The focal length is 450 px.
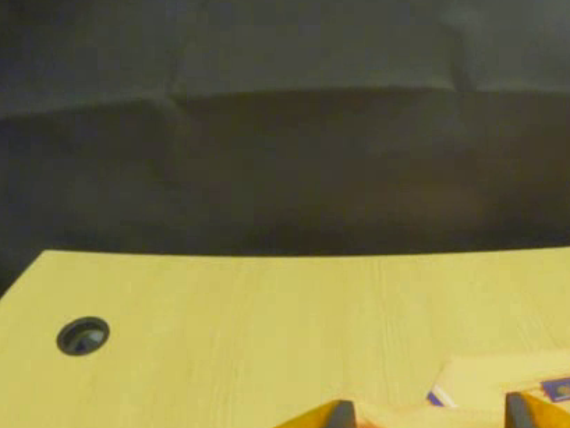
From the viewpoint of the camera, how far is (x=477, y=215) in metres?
0.467

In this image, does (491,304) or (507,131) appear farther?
(507,131)

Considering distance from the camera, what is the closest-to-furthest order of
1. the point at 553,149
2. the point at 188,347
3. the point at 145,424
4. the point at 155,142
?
the point at 145,424, the point at 188,347, the point at 553,149, the point at 155,142

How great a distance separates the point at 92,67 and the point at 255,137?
0.237 metres

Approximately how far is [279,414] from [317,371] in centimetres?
5.2

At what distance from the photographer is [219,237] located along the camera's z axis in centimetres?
54.3

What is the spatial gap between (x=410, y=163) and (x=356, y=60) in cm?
13.8

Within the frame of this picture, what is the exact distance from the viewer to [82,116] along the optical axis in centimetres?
51.2

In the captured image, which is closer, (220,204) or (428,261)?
(428,261)

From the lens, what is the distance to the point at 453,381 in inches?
10.94

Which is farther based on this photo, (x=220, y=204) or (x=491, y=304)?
(x=220, y=204)

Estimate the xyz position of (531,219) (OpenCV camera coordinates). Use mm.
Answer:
(281, 9, 456)

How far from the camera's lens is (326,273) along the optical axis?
443mm

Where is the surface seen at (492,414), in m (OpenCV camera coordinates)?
(0.126, 0.155, 0.245)

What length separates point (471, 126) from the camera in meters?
0.430

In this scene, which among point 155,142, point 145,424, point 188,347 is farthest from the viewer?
point 155,142

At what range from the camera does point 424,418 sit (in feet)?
0.835

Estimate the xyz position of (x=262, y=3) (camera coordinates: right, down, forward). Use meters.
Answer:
(-0.039, -0.248, 0.428)

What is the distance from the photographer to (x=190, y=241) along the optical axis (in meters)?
0.554

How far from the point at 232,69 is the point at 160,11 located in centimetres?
12.2

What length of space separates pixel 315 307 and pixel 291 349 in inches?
2.35

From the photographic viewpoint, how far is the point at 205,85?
0.474 m

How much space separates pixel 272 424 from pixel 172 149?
0.354m
